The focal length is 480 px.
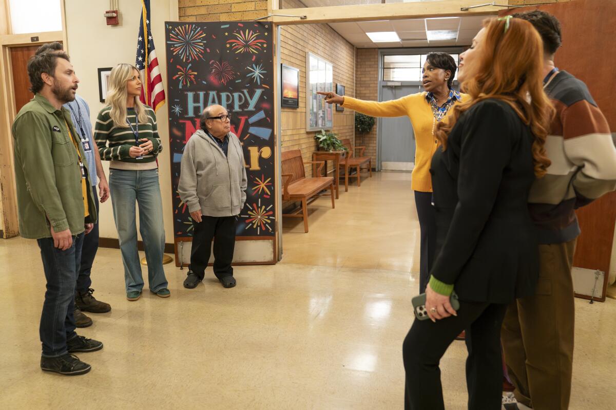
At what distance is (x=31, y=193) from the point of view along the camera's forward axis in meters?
2.36

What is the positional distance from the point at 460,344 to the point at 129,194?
252 centimetres

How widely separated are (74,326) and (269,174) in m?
2.12

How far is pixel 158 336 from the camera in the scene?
3.06 m

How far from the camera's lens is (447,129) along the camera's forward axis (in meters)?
1.50

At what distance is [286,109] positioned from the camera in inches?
268

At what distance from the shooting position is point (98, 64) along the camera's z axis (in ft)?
15.7

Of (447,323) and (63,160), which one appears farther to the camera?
(63,160)

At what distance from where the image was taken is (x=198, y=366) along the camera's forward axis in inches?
105

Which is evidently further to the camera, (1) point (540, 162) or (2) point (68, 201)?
(2) point (68, 201)

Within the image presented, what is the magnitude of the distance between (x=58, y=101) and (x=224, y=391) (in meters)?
1.74

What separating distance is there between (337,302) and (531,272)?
223cm

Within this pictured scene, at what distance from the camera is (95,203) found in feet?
10.4

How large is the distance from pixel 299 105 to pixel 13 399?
18.9 ft

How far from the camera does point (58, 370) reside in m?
2.59

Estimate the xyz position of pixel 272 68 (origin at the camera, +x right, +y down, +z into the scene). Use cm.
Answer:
(-31, -120, 420)

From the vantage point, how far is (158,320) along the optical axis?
3.30 meters

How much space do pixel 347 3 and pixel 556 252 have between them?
384 centimetres

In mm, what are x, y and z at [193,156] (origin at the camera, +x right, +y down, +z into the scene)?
(-890, -374, 3740)

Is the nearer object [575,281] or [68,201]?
[68,201]

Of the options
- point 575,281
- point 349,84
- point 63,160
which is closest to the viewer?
point 63,160

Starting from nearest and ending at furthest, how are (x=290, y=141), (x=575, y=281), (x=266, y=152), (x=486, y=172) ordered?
1. (x=486, y=172)
2. (x=575, y=281)
3. (x=266, y=152)
4. (x=290, y=141)

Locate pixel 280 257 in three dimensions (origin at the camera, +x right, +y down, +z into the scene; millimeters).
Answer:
(-269, 516, 4703)
